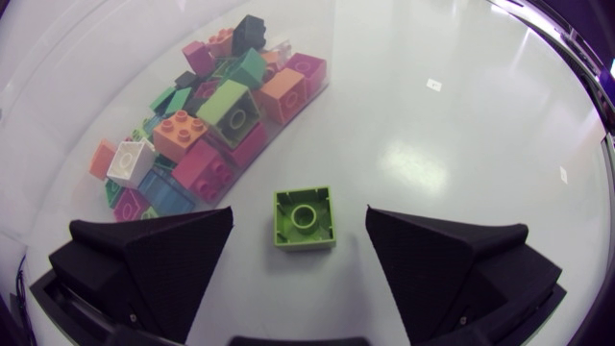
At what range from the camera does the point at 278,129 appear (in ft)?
0.535

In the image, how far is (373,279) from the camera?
4.12 inches

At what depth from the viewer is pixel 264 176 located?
0.153 meters

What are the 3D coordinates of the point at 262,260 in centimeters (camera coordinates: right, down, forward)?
(-2.2, 6.3, 12.1)

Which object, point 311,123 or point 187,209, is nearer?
point 187,209

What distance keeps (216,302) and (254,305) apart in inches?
1.01

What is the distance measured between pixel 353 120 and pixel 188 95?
12.4cm

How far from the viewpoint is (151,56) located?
0.058m

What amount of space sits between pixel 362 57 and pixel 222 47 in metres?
0.179

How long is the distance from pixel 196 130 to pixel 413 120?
157 mm

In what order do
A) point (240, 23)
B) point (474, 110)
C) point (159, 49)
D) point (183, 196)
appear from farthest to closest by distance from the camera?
point (474, 110) > point (183, 196) > point (240, 23) > point (159, 49)

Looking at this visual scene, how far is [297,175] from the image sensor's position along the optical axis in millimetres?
149

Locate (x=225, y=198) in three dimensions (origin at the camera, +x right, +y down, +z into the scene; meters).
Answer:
(-0.052, 0.030, 0.148)

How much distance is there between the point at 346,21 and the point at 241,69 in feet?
0.835

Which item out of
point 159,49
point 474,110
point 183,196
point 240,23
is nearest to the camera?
point 159,49

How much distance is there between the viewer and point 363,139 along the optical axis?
0.156 meters

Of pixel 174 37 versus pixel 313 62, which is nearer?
pixel 174 37

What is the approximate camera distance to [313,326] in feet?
0.311

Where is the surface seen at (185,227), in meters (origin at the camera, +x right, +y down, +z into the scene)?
(-0.039, 0.024, 0.066)

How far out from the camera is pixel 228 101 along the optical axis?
106 mm

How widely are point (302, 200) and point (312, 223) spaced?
21mm

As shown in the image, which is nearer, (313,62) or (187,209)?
(187,209)

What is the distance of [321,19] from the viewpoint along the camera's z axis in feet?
0.435
